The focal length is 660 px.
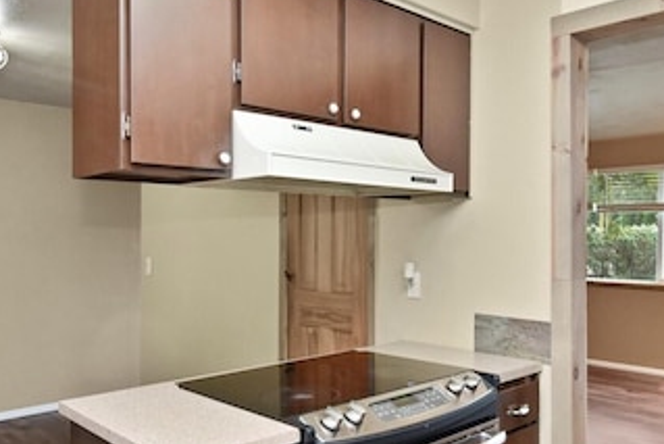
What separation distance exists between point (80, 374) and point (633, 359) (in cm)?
535

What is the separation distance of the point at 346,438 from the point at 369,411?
0.14m

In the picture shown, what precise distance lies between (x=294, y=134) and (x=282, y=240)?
2.23m

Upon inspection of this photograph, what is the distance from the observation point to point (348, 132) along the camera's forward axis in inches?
89.0

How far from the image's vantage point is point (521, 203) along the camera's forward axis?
2.54 m

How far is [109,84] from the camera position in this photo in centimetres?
180

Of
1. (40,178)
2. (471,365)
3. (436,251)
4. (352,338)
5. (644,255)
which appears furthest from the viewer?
(644,255)

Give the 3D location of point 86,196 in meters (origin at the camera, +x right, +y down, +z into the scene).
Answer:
(-1.98, -0.19, 5.42)

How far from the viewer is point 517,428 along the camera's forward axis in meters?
2.34

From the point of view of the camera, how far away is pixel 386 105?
2.41 m

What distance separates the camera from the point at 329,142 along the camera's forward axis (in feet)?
7.01

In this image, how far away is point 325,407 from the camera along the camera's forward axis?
1.76 m

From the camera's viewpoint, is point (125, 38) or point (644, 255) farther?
point (644, 255)

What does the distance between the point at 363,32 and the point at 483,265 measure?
39.8 inches

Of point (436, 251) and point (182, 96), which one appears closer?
point (182, 96)

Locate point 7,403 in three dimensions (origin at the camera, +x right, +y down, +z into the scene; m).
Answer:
(-2.48, 1.39, 4.98)

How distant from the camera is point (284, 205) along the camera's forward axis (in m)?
4.24

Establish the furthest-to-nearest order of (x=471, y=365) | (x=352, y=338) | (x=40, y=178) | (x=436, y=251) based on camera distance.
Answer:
1. (x=40, y=178)
2. (x=352, y=338)
3. (x=436, y=251)
4. (x=471, y=365)

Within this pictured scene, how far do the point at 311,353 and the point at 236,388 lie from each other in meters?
1.81

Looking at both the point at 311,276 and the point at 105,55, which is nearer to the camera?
the point at 105,55

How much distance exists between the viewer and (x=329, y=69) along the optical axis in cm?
223

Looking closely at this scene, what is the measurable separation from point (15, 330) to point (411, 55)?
3962 mm

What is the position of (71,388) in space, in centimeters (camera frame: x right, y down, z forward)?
(-211, 136, 529)
